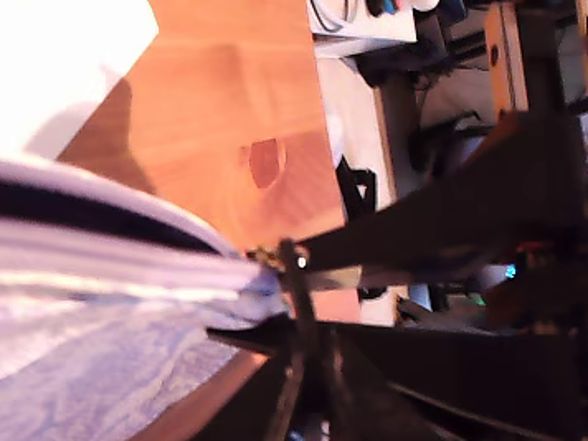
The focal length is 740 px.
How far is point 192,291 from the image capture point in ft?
0.522

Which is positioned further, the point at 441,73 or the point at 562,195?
the point at 441,73

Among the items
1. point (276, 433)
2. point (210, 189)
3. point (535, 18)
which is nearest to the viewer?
point (276, 433)

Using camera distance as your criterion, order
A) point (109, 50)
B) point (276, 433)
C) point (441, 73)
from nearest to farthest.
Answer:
point (276, 433) < point (109, 50) < point (441, 73)

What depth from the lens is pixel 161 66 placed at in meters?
0.291

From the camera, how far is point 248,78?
0.356 metres

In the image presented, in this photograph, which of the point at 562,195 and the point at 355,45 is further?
the point at 355,45

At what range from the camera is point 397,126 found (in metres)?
2.843

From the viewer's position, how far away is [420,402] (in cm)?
17.9

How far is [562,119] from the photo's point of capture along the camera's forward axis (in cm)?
18.4

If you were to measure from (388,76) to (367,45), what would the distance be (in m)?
1.106

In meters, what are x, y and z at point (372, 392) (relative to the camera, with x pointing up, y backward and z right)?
(-0.025, -0.108, 0.011)

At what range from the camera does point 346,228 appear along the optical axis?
18.5 cm

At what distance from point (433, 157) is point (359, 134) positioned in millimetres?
534

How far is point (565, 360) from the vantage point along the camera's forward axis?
0.534ft

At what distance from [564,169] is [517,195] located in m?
0.013

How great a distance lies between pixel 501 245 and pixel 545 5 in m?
0.078

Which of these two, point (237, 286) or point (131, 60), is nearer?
point (237, 286)

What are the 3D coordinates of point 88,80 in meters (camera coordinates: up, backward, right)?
(0.048, -0.251, -0.070)

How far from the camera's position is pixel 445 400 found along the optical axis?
0.561ft

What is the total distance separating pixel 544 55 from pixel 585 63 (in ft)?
8.772

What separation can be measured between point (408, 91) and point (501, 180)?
9.577 ft

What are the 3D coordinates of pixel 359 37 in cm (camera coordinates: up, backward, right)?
(38.0, -153.8, 13.5)
